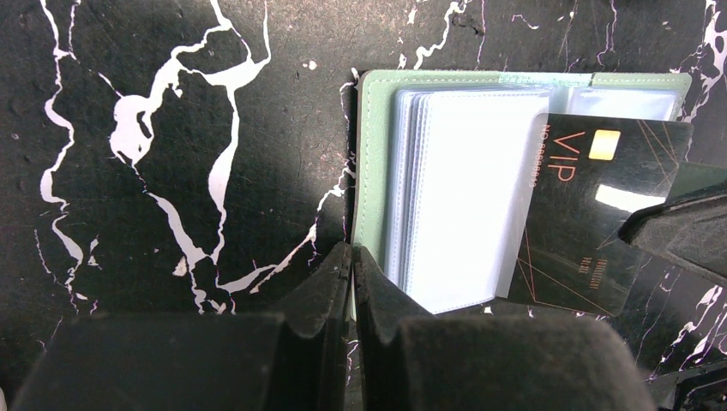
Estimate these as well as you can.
| forward distance from fingertips along the gripper's pointing direction to the black credit card | 21 millimetres |
| required lateral move for the black credit card | Right |
